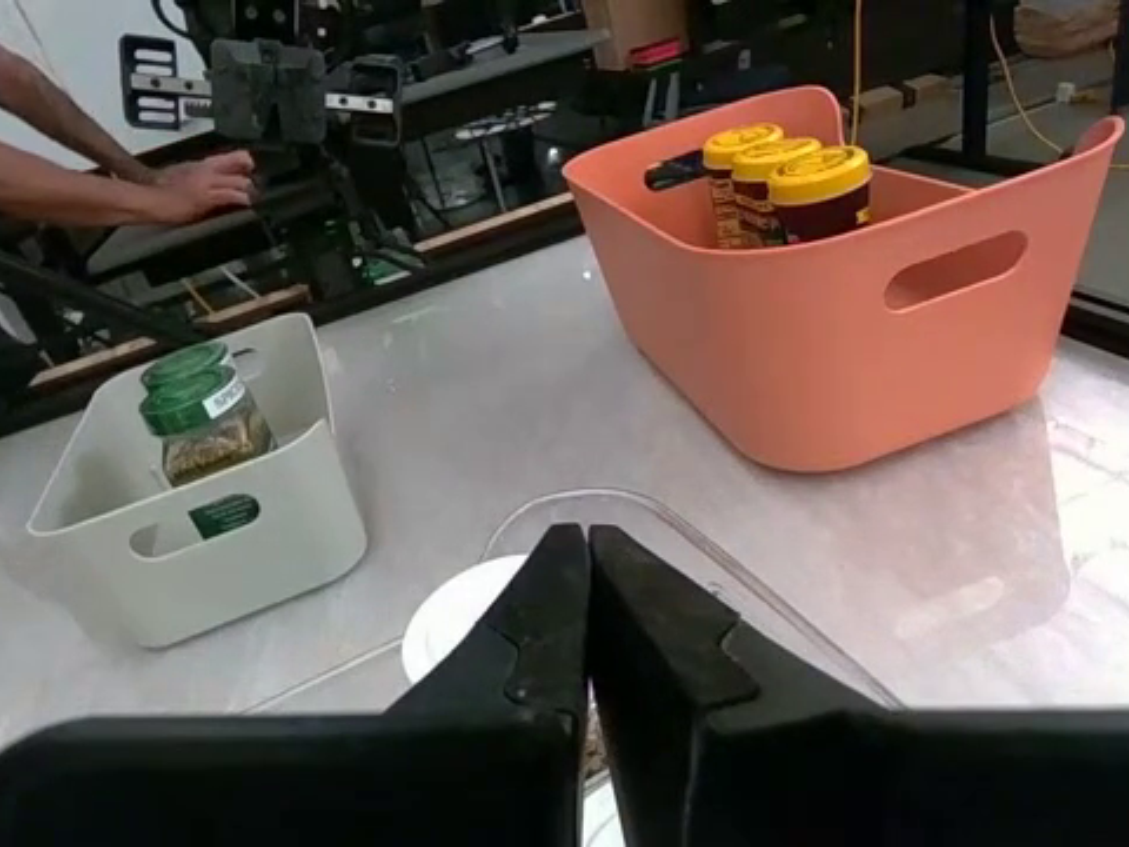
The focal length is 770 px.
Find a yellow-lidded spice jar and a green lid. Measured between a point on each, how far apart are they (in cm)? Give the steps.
Yellow-lidded spice jar: at (727, 142), depth ≈ 45.4 cm
Green lid: at (189, 401), depth ≈ 33.8 cm
Gap in the image plane ≈ 31.6 cm
Depth gap = 45.4 − 33.8 = 11.6 cm
Distance = √(gap in the image plane² + depth gap²) = √(31.6² + 11.6²) = 33.7 cm
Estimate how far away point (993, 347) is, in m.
0.327
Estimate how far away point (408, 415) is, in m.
0.537
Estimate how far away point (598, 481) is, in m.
0.408
